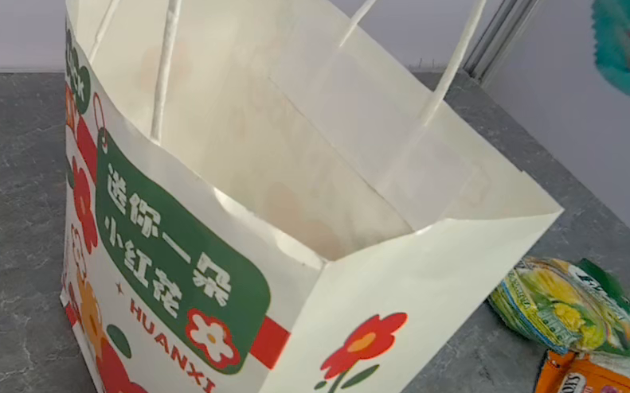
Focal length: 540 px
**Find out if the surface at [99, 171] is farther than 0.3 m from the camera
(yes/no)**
no

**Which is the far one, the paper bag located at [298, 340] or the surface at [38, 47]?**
the surface at [38, 47]

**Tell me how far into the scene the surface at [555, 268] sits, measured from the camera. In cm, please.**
63.7 cm

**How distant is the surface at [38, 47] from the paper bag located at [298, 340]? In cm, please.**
59.7 cm

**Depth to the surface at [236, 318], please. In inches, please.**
7.3 in

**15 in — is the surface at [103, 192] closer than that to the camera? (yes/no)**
yes

